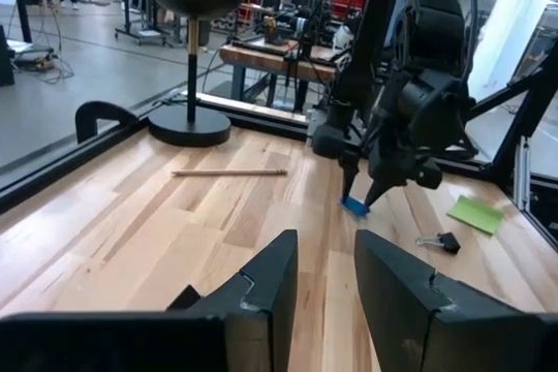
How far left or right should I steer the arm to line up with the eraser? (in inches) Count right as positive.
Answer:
2.7
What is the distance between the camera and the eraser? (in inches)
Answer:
20.2
